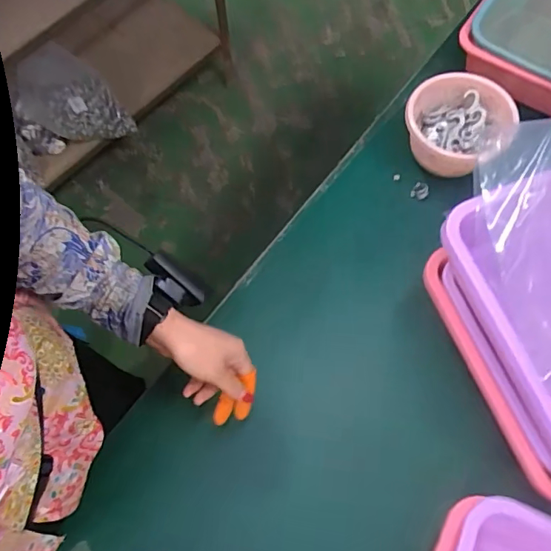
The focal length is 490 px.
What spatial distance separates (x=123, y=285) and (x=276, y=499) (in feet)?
1.112

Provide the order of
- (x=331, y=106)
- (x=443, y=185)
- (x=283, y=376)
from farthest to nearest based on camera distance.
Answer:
(x=331, y=106), (x=443, y=185), (x=283, y=376)

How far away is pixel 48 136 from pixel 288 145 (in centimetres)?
78.3

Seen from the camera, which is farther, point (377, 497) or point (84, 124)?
point (84, 124)

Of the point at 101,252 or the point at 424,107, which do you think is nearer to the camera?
the point at 101,252

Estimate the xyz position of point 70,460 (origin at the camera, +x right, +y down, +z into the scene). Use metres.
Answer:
(-0.188, 0.170, 0.452)

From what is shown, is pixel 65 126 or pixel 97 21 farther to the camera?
pixel 97 21

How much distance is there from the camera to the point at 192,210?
1642 millimetres

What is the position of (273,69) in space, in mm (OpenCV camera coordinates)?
(-7, -764, 1828)

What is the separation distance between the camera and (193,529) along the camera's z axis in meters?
0.594

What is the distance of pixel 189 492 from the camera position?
623 millimetres

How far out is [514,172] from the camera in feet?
1.684

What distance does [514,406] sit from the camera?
53.3 centimetres

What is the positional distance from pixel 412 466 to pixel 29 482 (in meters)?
0.434

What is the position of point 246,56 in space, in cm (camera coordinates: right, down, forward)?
(-10.7, -81.8, 184.0)

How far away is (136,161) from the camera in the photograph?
1.700 metres

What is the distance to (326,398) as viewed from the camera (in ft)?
2.162

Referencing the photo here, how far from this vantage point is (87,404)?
1.608 feet

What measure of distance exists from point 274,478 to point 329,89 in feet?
4.788

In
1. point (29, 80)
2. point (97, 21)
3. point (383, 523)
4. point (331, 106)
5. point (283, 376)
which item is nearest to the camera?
point (383, 523)

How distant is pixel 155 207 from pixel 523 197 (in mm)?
1343

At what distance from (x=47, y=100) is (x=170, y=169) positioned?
1.398 feet

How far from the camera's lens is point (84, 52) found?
1563 millimetres
